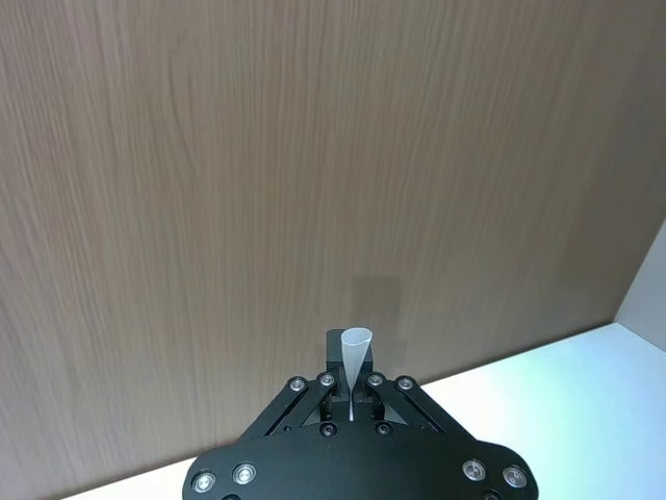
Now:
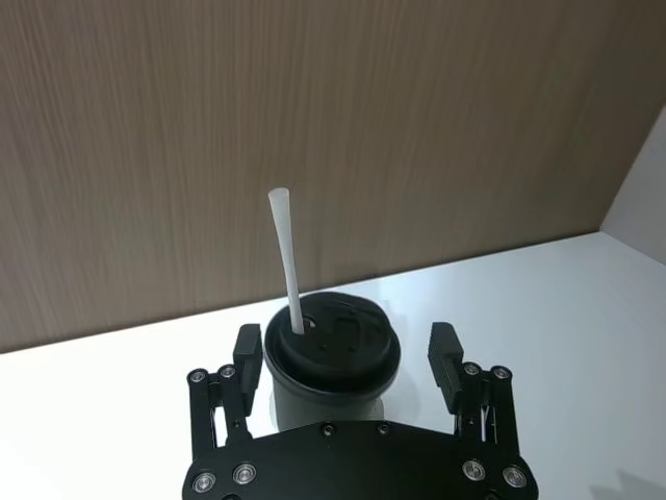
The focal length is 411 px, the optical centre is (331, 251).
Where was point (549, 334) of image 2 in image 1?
[566, 454]
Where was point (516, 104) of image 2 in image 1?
[516, 233]
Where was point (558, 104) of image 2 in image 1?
[558, 226]
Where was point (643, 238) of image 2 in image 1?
[661, 329]
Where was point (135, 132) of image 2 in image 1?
[162, 312]
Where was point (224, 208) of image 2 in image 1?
[242, 358]
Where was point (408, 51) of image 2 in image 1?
[408, 211]
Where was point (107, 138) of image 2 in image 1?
[137, 319]
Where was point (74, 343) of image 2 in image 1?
[103, 488]
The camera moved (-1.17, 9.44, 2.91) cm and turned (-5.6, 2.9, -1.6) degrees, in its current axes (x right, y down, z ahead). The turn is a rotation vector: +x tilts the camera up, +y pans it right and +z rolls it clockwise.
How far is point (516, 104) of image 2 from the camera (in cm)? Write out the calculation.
In image 1: (516, 233)
Lens distortion: small
Corrected for the turn = (516, 233) rotated by (5.6, -2.9, 1.6) degrees = (494, 198)
Shift in y = 198 - 104 = 94 px
Pixels from centre = 198 - 251 = -53 px
Depth = (focal length * move down - pixels from centre * move ahead) / shift = (411 * 9.44 - (-53) * 2.91) / 94 = (3879.84 - (-154.23)) / 94 = 4034.07 / 94 = 42.9 cm
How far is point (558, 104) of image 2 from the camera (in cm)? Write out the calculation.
In image 1: (558, 226)
Lens distortion: small
Corrected for the turn = (558, 226) rotated by (5.6, -2.9, 1.6) degrees = (535, 192)
Shift in y = 192 - 104 = 88 px
Pixels from centre = 192 - 251 = -59 px
Depth = (focal length * move down - pixels from centre * move ahead) / shift = (411 * 9.44 - (-59) * 2.91) / 88 = (3879.84 - (-171.69)) / 88 = 4051.53 / 88 = 46.0 cm
